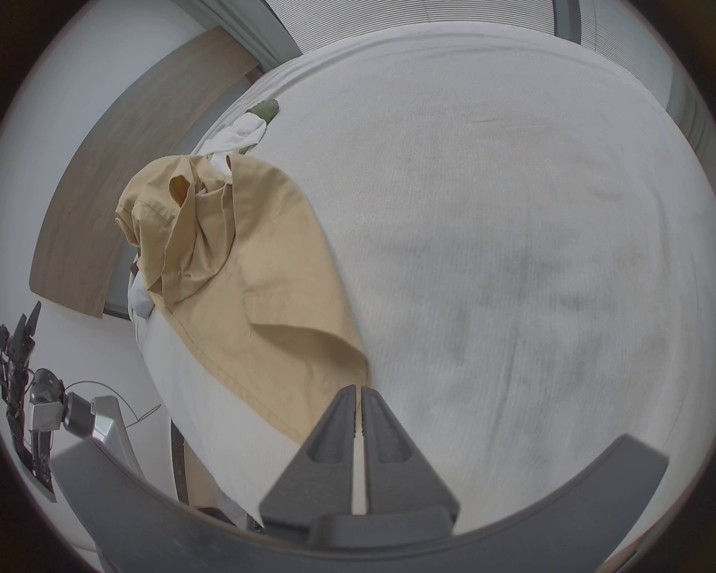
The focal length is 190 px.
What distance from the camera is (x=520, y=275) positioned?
9.3 cm

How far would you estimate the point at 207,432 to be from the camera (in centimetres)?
15.2

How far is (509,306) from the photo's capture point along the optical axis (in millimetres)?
92

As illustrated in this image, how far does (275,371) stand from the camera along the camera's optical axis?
12.8 centimetres

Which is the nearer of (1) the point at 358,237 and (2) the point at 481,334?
(2) the point at 481,334

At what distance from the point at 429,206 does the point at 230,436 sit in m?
0.268

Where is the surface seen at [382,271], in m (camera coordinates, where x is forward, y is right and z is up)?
(0.128, 0.017, 0.011)

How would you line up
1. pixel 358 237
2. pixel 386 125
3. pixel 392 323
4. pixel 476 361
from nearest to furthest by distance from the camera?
pixel 476 361 → pixel 392 323 → pixel 358 237 → pixel 386 125

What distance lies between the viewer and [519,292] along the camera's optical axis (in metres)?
0.091

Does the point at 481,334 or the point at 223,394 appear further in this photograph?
the point at 223,394

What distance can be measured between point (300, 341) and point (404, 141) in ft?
0.633

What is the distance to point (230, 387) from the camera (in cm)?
14.8

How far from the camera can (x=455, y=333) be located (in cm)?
10.1

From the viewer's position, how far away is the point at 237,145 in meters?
0.265

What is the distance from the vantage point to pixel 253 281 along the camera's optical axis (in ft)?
0.471

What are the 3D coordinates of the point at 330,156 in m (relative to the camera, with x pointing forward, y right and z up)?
(0.184, -0.029, 0.141)

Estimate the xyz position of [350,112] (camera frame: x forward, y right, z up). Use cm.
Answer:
(19.9, -0.9, 22.8)

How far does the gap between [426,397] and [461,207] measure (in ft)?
0.401

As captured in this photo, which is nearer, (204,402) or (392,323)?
(392,323)

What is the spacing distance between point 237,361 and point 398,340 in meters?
0.134

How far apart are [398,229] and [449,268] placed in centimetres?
4.5

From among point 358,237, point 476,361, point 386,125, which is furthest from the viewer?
point 386,125

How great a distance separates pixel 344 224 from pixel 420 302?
0.278 ft
